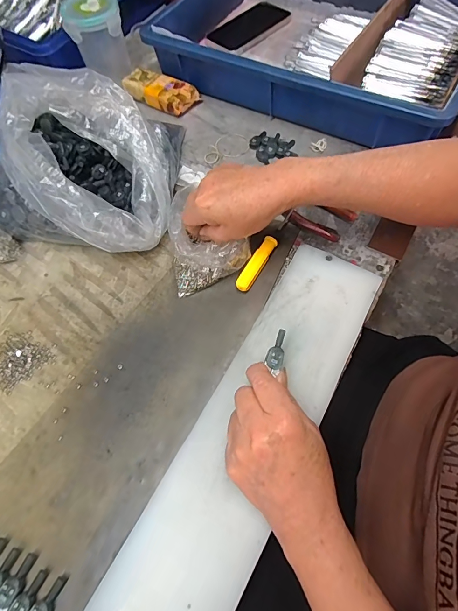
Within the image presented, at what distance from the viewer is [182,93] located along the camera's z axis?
491 millimetres

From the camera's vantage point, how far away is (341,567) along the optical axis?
0.24m

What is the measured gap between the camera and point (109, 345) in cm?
36.6

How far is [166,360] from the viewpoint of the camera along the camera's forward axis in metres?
0.36

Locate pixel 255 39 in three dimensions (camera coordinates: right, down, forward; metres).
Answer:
(0.042, -0.423, 0.551)

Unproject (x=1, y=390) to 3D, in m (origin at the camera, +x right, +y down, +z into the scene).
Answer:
(-0.219, 0.081, 0.352)

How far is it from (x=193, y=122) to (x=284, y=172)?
26.0cm

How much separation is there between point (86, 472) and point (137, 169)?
302 mm

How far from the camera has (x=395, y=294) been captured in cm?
104.4

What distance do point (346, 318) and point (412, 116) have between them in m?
0.23

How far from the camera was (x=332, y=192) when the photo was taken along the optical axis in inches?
12.07

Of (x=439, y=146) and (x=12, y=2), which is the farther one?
(x=12, y=2)

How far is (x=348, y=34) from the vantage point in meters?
0.50

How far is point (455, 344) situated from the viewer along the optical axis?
3.157ft

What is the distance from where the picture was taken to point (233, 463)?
26.9 cm

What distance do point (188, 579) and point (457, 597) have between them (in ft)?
0.58

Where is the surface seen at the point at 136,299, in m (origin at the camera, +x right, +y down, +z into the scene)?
(-0.100, -0.007, 0.388)

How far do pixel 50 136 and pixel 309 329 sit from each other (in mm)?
380

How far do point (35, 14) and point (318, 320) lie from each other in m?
0.60

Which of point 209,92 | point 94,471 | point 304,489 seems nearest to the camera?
point 304,489

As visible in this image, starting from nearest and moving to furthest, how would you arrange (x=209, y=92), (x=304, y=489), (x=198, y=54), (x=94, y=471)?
(x=304, y=489) < (x=94, y=471) < (x=198, y=54) < (x=209, y=92)

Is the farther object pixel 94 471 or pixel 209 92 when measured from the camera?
pixel 209 92

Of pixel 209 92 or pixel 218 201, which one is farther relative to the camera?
pixel 209 92
